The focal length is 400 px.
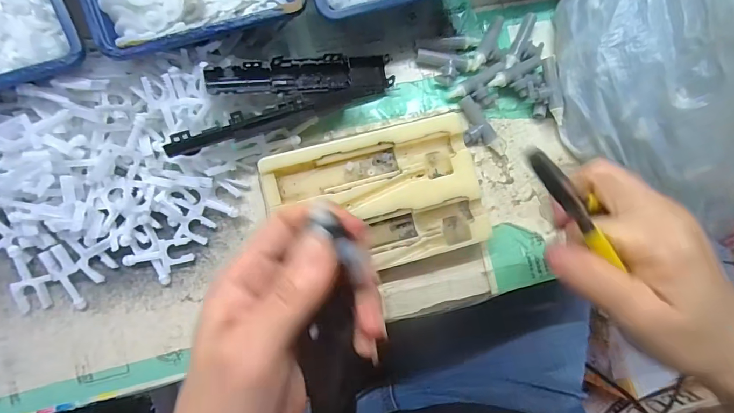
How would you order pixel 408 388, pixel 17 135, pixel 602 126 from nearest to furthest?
pixel 17 135 < pixel 602 126 < pixel 408 388

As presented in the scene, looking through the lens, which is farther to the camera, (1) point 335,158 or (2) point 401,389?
(2) point 401,389

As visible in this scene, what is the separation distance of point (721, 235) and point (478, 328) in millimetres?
219

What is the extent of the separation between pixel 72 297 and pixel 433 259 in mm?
233

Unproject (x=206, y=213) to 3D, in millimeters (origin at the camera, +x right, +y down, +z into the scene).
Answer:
(-106, 4, 268)

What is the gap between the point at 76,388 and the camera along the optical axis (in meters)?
0.251

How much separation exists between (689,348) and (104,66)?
339mm

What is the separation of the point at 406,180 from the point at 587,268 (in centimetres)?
12.1

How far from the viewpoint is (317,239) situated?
0.152 m

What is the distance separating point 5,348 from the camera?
25.0cm

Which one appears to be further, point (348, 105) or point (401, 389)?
point (401, 389)

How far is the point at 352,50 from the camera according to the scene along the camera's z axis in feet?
0.957

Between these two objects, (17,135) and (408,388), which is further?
(408,388)

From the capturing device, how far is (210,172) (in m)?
0.256

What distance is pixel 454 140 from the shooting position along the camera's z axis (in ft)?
0.910

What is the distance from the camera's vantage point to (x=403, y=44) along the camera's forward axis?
0.966 ft

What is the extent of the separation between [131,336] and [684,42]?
391 millimetres

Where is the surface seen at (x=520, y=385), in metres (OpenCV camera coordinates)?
(0.143, 0.166, 0.376)

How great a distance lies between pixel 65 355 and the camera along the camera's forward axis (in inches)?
9.93

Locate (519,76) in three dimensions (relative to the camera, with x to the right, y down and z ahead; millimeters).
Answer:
(110, -95, 294)

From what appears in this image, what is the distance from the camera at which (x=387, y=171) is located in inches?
10.78

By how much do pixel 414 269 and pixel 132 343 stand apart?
18.9 centimetres

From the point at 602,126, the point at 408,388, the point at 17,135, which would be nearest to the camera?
the point at 17,135
